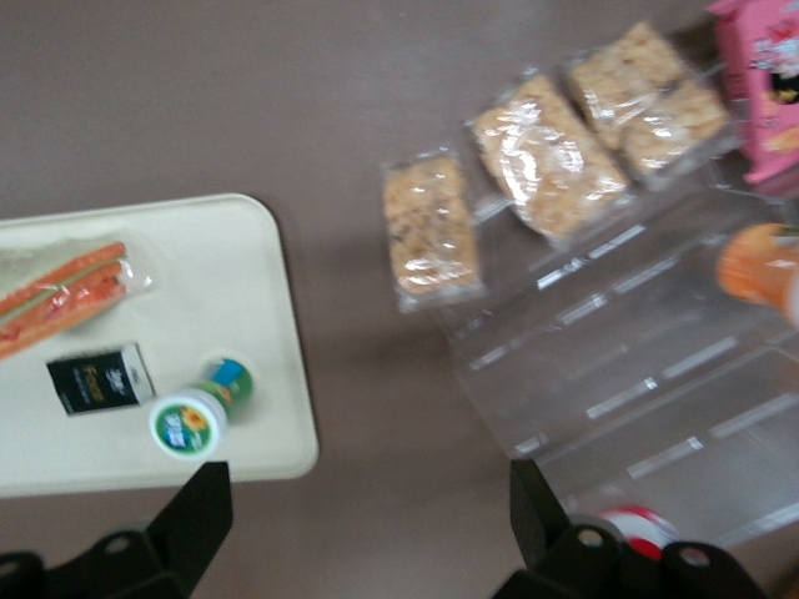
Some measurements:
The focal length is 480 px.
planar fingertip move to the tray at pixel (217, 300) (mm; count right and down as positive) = [-156, -19]
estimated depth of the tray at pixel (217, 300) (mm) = 422
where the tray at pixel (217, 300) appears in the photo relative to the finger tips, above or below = above
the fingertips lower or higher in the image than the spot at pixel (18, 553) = higher
